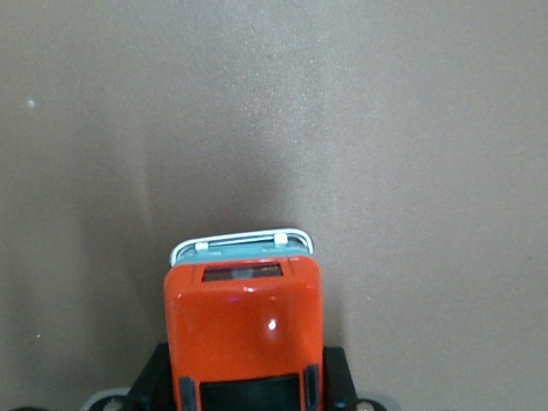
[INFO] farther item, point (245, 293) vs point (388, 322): point (388, 322)
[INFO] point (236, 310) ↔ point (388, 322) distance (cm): 8.7
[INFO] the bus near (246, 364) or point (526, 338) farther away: point (526, 338)
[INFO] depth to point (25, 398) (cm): 17.1
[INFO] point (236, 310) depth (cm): 12.3
